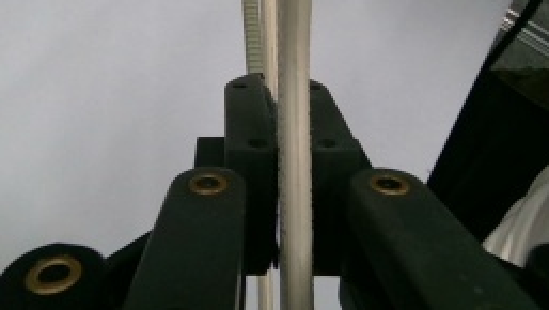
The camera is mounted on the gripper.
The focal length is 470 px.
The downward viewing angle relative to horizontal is 64 degrees.
